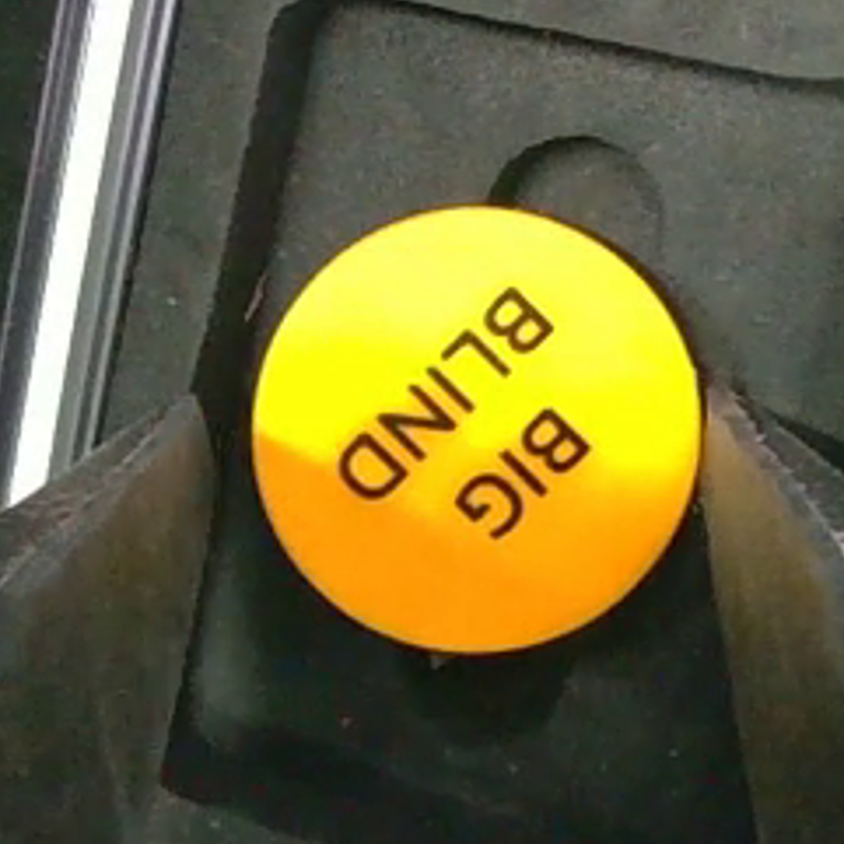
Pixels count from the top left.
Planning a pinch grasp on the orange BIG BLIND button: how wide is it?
1.8 inches.
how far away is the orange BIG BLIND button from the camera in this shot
5.5 inches.
